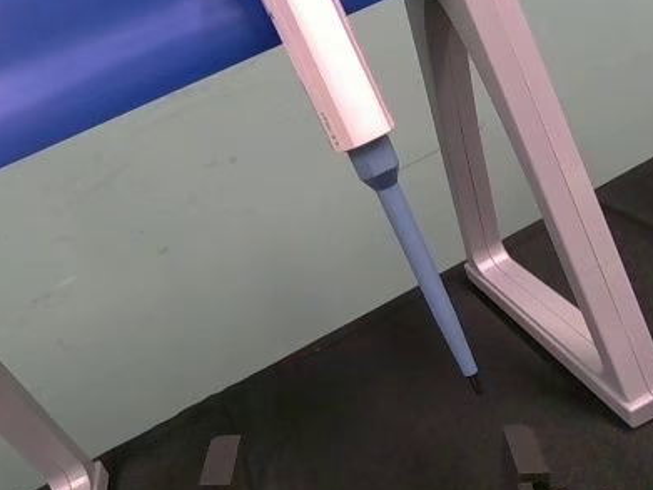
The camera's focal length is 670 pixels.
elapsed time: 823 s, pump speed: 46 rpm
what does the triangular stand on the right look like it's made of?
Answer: it looks like smooth grey plastic or painted metal.
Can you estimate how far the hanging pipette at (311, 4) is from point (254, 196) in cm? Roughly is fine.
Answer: 46
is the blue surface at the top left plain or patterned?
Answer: plain
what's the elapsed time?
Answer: the elapsed time is 823 seconds.
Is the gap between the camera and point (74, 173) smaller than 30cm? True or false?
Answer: False.
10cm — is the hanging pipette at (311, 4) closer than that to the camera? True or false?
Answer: False.
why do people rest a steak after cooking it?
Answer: so it keeps its juices
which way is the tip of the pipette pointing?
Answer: downward, at a slant
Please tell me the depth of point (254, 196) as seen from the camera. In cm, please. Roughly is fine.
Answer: 67
